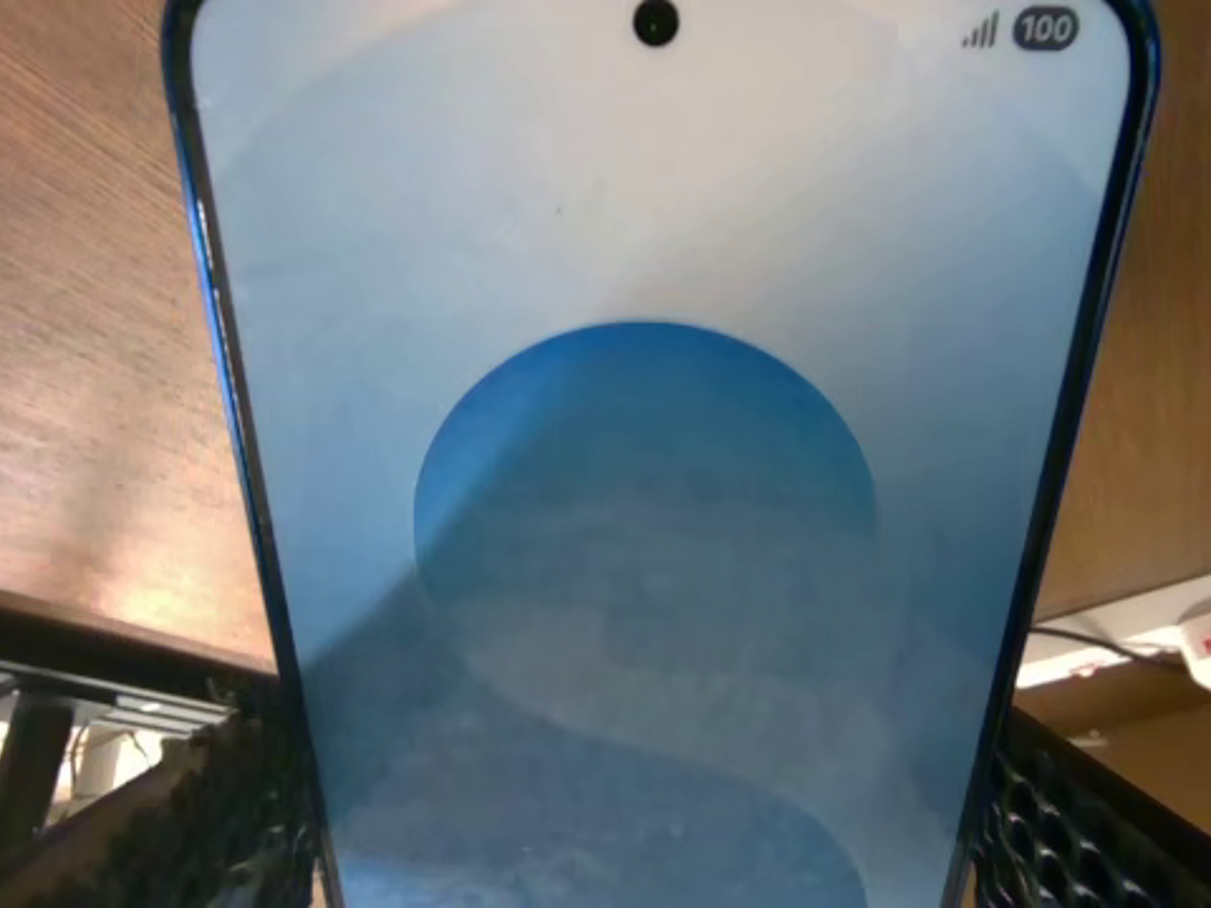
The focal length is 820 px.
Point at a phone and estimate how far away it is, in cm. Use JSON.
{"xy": [659, 256], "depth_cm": 6.6}
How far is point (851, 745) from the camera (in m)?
0.084
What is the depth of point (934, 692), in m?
0.081
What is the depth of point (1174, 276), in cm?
26.1
